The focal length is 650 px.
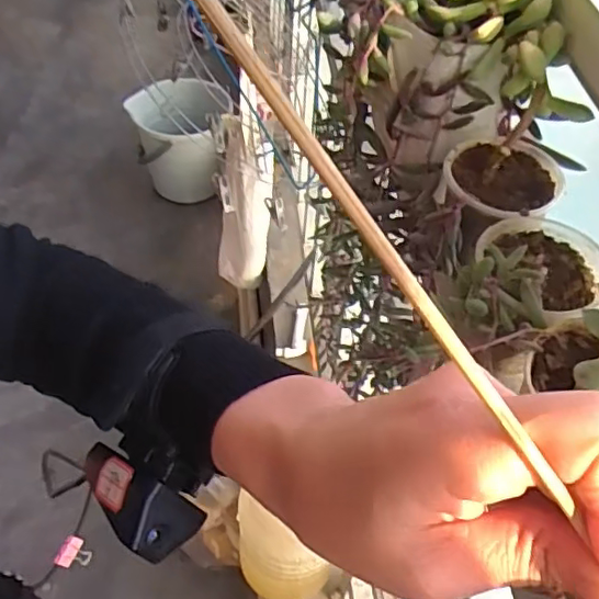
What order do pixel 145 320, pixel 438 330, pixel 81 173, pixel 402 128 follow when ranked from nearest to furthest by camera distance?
1. pixel 438 330
2. pixel 145 320
3. pixel 402 128
4. pixel 81 173

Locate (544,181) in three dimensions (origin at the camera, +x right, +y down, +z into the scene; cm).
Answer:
(14.5, -7.0, 38.4)

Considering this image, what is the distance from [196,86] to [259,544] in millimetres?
1237

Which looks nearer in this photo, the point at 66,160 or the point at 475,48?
the point at 475,48

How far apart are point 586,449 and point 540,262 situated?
0.718ft

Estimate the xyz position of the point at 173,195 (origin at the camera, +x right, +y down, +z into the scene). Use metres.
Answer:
(-0.355, -0.293, 1.832)

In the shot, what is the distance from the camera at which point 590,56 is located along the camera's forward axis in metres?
0.34

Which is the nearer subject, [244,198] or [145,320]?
[145,320]

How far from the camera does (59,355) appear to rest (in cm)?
32.3

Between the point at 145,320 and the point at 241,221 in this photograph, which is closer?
the point at 145,320

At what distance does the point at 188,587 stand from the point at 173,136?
103.1 cm

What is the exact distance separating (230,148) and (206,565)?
81.4 centimetres

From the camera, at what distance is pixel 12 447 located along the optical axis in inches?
55.91

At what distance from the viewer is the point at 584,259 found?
35.6 centimetres

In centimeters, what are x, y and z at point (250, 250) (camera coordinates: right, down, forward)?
(-10.2, -10.2, 135.3)

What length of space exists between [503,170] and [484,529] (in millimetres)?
258

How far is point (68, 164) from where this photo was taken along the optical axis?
1.94 meters

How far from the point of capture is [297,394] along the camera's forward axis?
24.1cm

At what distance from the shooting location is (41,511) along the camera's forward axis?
133.4 centimetres

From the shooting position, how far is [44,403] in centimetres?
144.3

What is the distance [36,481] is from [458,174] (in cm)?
126.7

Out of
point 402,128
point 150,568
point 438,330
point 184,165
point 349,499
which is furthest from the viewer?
point 184,165

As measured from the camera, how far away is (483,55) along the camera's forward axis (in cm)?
38.1
